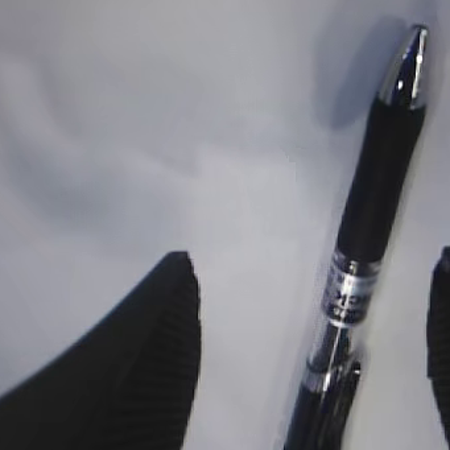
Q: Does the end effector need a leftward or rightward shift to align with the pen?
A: The pen? right.
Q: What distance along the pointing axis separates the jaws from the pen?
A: Roughly 2.0 cm.
